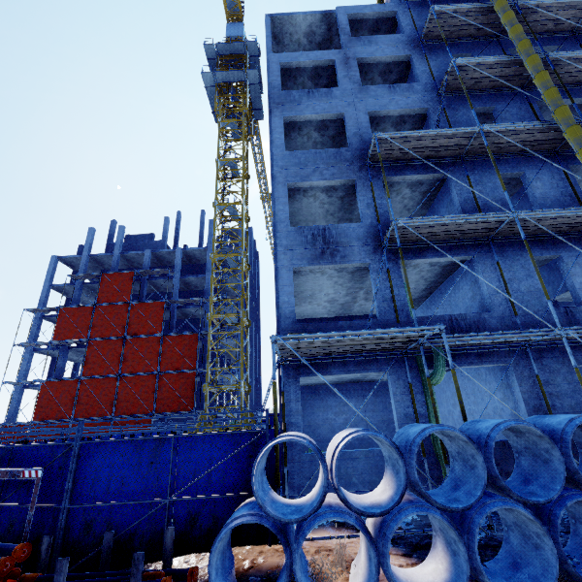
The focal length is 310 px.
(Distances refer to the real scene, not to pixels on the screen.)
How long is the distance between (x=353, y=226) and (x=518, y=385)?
7.71 metres

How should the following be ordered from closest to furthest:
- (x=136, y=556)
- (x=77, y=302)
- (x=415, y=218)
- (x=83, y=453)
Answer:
(x=136, y=556), (x=83, y=453), (x=415, y=218), (x=77, y=302)

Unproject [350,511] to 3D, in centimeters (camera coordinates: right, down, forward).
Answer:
(92, 340, 478)

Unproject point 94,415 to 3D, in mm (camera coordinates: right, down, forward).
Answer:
(-19249, 12235, 30891)

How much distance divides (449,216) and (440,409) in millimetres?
10954

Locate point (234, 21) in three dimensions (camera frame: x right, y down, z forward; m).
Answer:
(-6.77, -32.27, 37.26)

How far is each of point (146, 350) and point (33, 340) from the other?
1458 cm

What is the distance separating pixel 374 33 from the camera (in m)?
19.1

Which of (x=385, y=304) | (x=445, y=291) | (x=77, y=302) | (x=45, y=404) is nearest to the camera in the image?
(x=385, y=304)

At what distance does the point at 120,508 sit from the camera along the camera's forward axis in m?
6.12

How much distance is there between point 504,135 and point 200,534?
16.1 m

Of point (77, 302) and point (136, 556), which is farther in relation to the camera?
point (77, 302)

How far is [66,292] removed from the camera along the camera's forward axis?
134 feet

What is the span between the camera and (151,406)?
3098cm

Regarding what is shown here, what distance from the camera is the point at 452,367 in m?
6.88

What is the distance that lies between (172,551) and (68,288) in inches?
1712

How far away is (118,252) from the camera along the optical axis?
40.3 m

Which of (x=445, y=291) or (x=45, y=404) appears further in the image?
(x=45, y=404)

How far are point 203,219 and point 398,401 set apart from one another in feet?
157

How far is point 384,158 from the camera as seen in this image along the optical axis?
12.9 m

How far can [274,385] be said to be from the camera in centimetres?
688

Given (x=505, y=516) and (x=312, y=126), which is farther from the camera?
(x=312, y=126)

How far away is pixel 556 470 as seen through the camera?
4.93 meters
